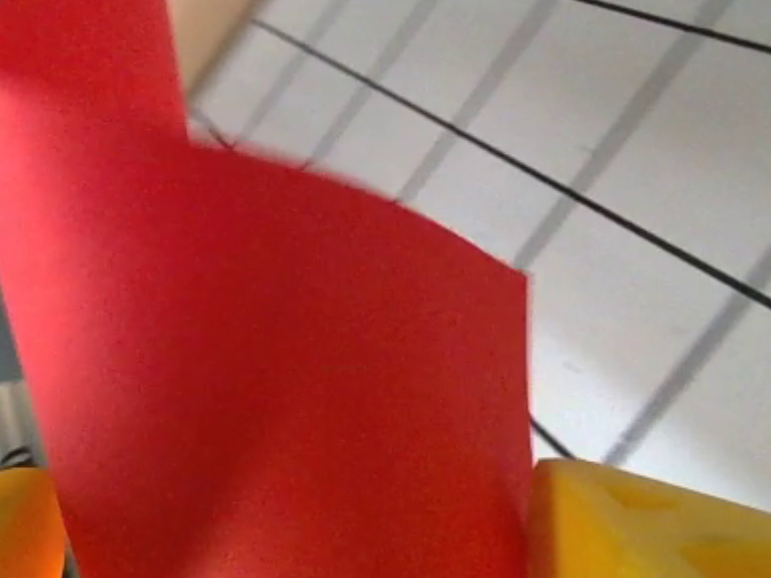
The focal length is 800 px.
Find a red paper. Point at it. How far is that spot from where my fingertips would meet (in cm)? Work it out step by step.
Where the fingertips would meet: at (290, 505), depth ~ 9.3 cm
Red paper: at (276, 366), depth ~ 7.5 cm
Forward = object depth - fingertip depth = 7.5 - 9.3 = -1.8 cm
Right of the fingertips ~ -0.2 cm
Down from the fingertips ~ -2.0 cm
Total distance = sqrt(forward**2 + right**2 + down**2) = sqrt((-1.8)**2 + (-0.2)**2 + (-2.0)**2) = 2.7 cm
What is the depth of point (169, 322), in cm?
7.3
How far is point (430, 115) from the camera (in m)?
0.503
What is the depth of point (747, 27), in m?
0.369
